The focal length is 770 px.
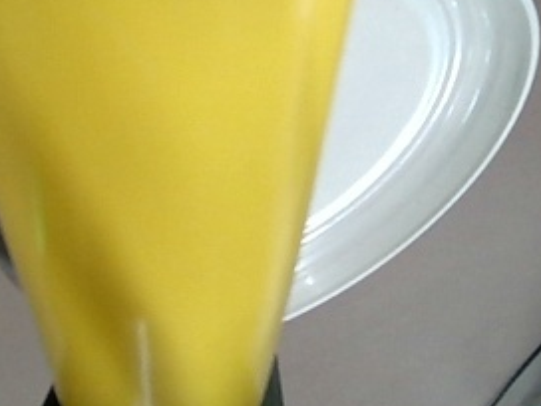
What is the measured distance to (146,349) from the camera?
0.294 ft

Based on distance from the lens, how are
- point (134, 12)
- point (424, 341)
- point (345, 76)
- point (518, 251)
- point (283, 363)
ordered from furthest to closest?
point (424, 341) → point (518, 251) → point (283, 363) → point (345, 76) → point (134, 12)

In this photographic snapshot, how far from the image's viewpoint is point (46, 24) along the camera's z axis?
0.192 feet

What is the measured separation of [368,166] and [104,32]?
27.5cm

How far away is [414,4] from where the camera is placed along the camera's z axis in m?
0.255

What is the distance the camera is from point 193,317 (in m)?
0.087

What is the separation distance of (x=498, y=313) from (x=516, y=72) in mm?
383

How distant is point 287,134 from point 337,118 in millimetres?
218

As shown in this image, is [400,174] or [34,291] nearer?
[34,291]

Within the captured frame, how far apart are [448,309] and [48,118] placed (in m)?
0.527

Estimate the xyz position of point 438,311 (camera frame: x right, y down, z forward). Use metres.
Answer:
(0.117, 0.074, 0.558)

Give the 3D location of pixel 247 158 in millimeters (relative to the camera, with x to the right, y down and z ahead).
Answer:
(-2, -4, 74)

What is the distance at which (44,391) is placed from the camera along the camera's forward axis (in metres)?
0.360

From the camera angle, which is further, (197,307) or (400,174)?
(400,174)

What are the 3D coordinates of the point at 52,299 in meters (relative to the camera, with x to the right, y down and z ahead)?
(-0.024, 0.010, 0.084)

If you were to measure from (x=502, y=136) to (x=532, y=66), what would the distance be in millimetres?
41

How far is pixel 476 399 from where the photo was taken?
2.788ft

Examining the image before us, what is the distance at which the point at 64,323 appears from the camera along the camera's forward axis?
0.087 metres

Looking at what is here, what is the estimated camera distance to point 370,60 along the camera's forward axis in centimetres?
27.2

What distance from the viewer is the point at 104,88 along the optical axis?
63 millimetres

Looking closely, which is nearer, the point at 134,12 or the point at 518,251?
the point at 134,12

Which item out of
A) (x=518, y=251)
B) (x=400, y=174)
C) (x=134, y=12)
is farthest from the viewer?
(x=518, y=251)

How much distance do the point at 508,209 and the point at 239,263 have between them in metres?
0.416
